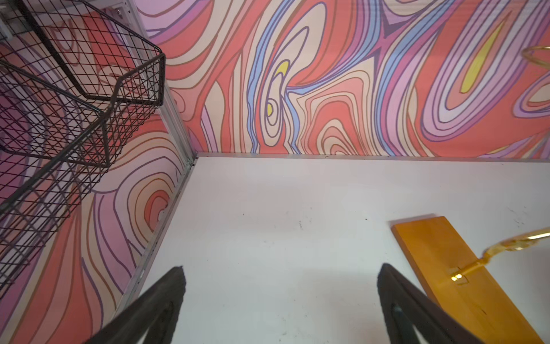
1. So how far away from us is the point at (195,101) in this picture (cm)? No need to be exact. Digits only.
52
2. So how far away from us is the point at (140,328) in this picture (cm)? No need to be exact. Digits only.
7
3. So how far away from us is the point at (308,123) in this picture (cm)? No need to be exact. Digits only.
55
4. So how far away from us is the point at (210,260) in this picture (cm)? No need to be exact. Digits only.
40
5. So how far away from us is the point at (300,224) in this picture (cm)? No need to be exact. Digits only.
44
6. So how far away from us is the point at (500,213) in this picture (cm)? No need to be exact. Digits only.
45
